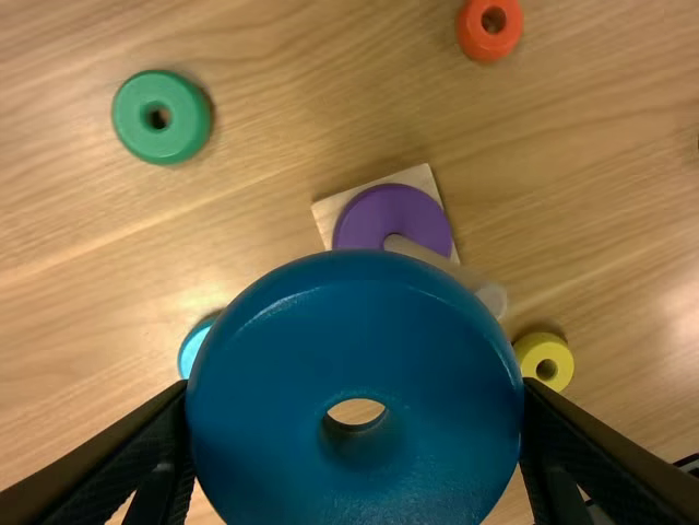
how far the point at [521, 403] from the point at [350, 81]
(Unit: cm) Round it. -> 26 cm
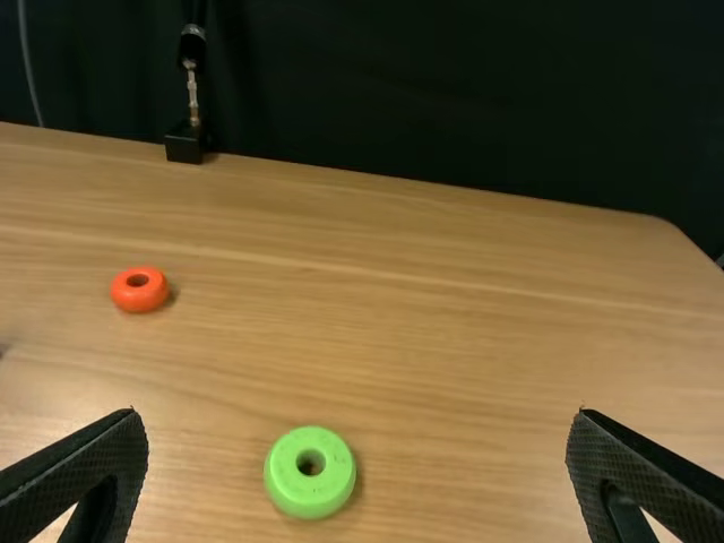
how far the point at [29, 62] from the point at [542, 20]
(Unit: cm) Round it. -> 68 cm
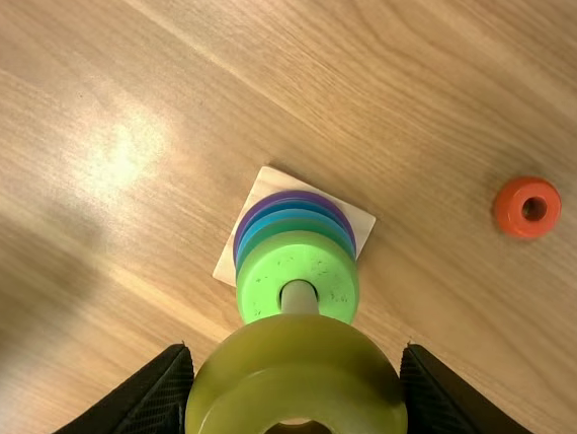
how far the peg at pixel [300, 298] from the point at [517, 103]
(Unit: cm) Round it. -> 23 cm
